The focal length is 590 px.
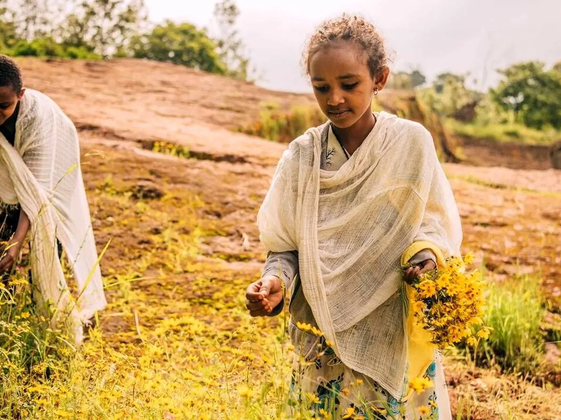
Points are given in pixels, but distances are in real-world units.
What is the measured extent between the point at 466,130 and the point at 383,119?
1913 centimetres

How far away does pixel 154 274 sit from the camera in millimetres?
4161

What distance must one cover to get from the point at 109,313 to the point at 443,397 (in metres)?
2.16

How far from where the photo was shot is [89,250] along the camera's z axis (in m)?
3.42

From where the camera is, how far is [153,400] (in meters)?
1.88

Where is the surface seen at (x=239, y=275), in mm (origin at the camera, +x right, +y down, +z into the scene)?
(-298, 472, 4265)

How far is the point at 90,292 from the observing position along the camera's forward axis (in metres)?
3.31

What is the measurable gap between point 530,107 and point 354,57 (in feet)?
70.4

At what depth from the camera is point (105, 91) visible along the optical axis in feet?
32.4

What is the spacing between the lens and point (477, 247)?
192 inches

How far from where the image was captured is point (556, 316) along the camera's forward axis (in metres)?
3.63

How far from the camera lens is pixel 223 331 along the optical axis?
3570 mm

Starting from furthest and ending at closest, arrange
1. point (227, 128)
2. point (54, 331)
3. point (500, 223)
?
point (227, 128), point (500, 223), point (54, 331)

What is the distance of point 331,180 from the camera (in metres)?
2.03

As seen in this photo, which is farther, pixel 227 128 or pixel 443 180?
pixel 227 128

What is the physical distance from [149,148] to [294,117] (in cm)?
378

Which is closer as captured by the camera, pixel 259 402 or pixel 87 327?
pixel 259 402

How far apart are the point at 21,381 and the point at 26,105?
1.51m

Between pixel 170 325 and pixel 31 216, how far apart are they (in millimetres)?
949

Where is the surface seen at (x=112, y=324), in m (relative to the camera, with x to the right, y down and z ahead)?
(-0.99, 0.67, 3.47)

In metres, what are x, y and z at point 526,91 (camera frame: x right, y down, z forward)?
(8.83, -4.26, 21.10)

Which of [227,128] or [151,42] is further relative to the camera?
[151,42]

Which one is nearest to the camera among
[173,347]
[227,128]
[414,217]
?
[414,217]
